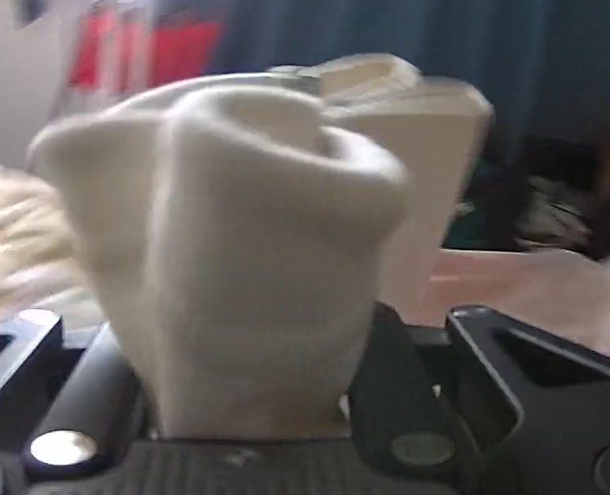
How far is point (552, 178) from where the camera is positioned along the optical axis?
175.6cm

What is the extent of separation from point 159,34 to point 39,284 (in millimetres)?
938

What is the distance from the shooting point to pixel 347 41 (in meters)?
1.68

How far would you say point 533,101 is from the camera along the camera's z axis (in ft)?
5.63

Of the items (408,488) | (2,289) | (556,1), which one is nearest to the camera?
(408,488)

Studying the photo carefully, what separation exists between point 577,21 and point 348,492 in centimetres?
193.4

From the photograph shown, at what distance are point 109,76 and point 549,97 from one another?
1293mm

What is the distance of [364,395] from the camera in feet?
0.24

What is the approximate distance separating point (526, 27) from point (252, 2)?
819 millimetres

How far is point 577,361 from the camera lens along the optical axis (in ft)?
0.26

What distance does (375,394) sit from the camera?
0.242 ft

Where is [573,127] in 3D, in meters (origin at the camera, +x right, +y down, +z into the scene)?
(0.854, -0.343, 1.778)

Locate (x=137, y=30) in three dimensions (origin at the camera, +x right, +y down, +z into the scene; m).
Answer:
(-0.384, -0.495, 1.304)

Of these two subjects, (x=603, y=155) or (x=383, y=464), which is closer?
(x=383, y=464)

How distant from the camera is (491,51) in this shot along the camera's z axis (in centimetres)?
168.1

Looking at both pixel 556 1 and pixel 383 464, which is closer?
pixel 383 464

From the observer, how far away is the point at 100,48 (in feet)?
4.20

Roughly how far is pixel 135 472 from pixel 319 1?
1728mm

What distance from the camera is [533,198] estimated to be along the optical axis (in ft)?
4.74

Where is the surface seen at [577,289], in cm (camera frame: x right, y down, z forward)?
(32.7, 6.1, 68.8)

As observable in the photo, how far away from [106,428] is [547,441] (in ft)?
0.16

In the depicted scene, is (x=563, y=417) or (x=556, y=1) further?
(x=556, y=1)

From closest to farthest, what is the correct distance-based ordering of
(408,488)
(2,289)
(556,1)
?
(408,488) → (2,289) → (556,1)
